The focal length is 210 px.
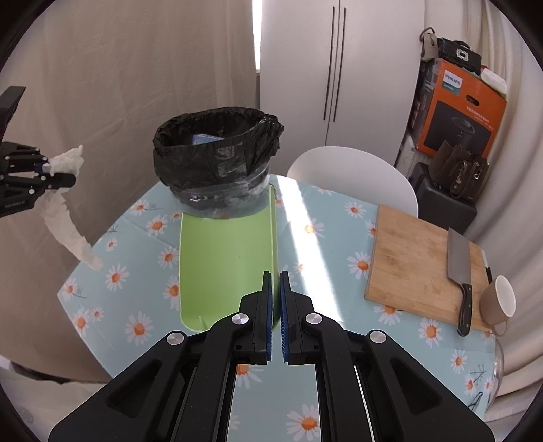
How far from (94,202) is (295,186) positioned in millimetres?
655

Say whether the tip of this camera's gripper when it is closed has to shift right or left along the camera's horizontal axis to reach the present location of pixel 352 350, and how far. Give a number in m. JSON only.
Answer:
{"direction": "right", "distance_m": 0.029}

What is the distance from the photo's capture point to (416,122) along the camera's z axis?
0.855 m

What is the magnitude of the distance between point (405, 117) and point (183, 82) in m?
1.207

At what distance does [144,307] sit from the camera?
298 mm

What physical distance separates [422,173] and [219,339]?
111.5 centimetres

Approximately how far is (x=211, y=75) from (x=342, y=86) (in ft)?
2.474

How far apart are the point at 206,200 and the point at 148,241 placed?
6.54 inches

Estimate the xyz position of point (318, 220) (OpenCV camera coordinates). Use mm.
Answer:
(104, -13, 442)

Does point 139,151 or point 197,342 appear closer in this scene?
point 197,342

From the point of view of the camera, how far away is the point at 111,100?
432 mm

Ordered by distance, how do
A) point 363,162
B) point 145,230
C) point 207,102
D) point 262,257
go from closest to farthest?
point 262,257 < point 145,230 < point 363,162 < point 207,102

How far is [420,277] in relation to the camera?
0.317 m

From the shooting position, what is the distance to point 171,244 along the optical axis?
0.394 meters

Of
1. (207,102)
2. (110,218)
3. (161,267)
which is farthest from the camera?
(207,102)

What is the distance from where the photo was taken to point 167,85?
61.0 centimetres

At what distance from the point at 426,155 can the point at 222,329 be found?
1.228 metres

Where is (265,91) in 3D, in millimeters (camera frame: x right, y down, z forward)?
(-37, -916, 1220)

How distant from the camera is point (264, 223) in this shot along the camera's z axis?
168 mm

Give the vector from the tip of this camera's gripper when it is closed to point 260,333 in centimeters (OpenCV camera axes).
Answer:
(-0.5, 0.5, -5.6)

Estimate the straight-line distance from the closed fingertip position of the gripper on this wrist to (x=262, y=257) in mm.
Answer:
31

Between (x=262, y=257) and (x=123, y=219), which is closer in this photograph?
(x=262, y=257)

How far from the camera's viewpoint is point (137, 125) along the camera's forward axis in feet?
1.897

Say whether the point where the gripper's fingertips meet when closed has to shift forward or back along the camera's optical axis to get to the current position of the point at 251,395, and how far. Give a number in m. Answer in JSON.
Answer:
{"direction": "forward", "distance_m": 0.089}

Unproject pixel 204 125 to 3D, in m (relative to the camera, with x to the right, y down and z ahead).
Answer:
(-0.166, -0.253, 0.463)

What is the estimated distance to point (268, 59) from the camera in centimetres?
103.5

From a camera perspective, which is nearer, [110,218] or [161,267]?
[161,267]
